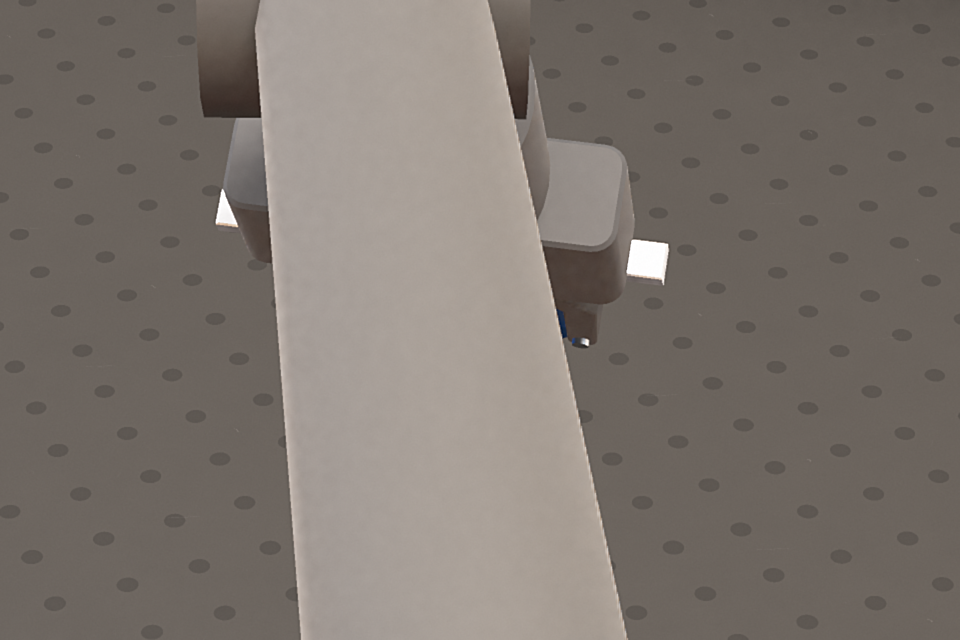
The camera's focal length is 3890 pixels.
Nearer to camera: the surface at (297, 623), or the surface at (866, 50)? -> The surface at (297, 623)
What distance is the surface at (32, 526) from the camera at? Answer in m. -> 2.60 m
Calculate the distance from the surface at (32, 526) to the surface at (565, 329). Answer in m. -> 1.63 m
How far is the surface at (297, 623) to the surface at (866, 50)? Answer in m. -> 0.80 m
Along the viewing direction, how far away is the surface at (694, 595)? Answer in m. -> 2.56 m
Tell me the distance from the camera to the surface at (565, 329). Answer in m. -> 1.01 m
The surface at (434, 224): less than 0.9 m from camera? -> Yep
